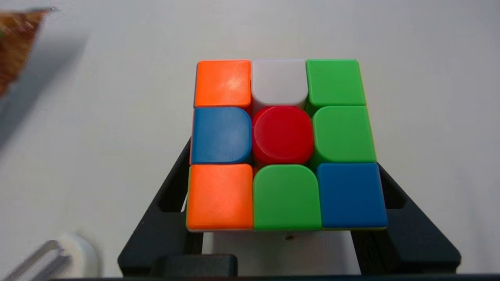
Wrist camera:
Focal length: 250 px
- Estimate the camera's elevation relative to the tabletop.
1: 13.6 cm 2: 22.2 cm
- 1
